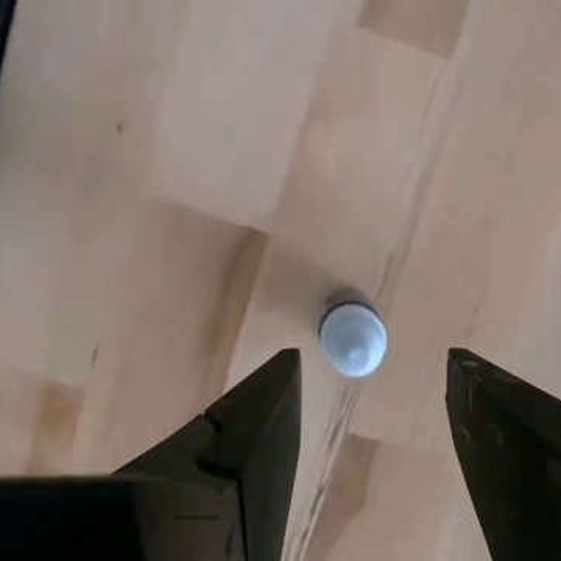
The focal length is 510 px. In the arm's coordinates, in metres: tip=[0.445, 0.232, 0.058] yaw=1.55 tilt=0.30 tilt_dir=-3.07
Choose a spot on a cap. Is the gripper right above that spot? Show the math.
Cap: at (354, 337)
Where the gripper would land: (373, 348)
Gap right in the picture ≈ -0.005 m
Gap up in the picture ≈ 0.003 m
Picture right, in the arm's axes = (cos(yaw), sin(yaw)) = (cos(1.55), sin(1.55)) = (0.021, 1.000)
Picture up, in the arm's axes = (-sin(yaw), cos(yaw)) = (-1.000, 0.021)
Move = gap right * picture right + gap up * picture up = -0.005 * (0.021, 1.000) + 0.003 * (-1.000, 0.021) = (-0.003, -0.005) m
Goal = tip + move = (0.445, 0.232) + (-0.003, -0.005) = (0.442, 0.227) m
Length of the move = sqrt((-0.003)^2 + (-0.005)^2) = 0.006 m
Lined up (within 0.02 m)? 0.006 < 0.02, so yes
